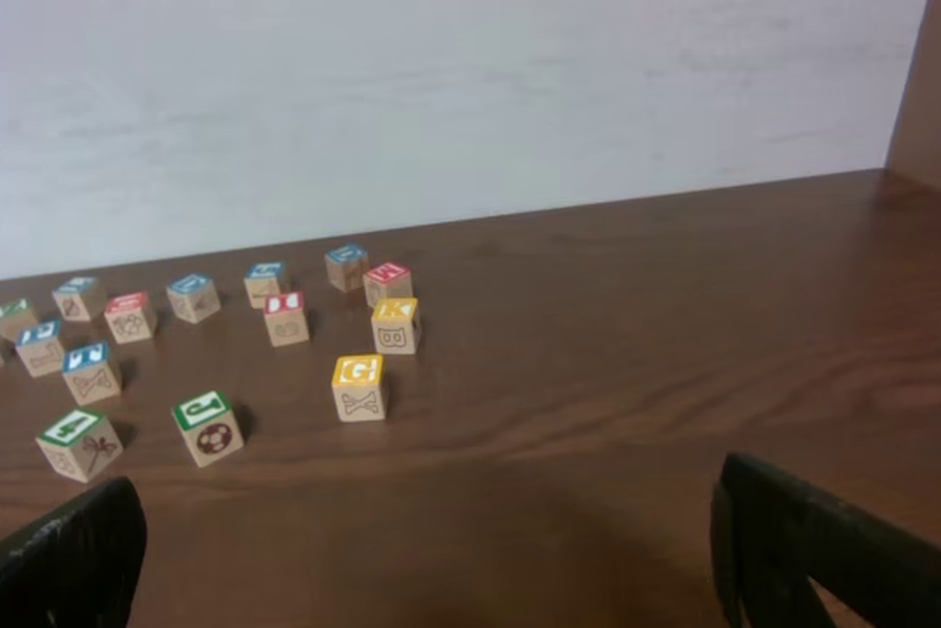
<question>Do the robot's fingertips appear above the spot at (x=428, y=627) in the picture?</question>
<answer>Yep</answer>
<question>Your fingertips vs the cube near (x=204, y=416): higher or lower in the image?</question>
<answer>Lower</answer>
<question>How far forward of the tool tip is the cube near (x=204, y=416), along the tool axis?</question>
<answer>20.7 cm</answer>
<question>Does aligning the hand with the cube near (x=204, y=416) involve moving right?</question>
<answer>Nope</answer>
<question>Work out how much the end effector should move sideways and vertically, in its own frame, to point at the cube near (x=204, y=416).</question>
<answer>12.6 cm left; 12.5 cm down</answer>
